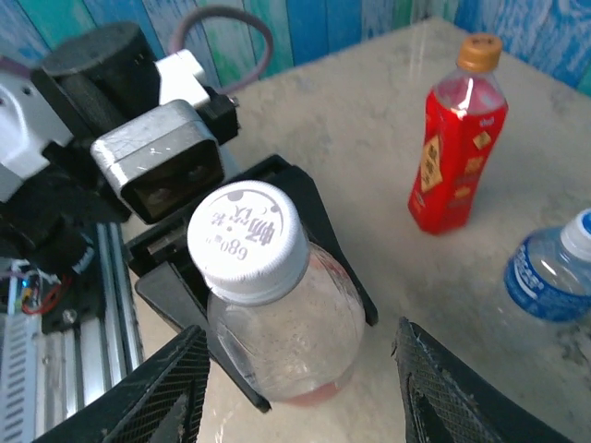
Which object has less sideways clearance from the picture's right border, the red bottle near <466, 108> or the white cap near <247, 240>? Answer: the red bottle
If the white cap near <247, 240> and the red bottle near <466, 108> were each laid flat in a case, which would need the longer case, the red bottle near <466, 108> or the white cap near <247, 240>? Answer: the red bottle
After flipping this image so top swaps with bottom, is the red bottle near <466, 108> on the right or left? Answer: right
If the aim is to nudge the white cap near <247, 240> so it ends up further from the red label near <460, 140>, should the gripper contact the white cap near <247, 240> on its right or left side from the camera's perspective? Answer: right
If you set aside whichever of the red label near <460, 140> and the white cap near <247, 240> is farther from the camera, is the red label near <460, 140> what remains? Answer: no
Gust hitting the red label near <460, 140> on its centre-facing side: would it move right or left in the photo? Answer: right
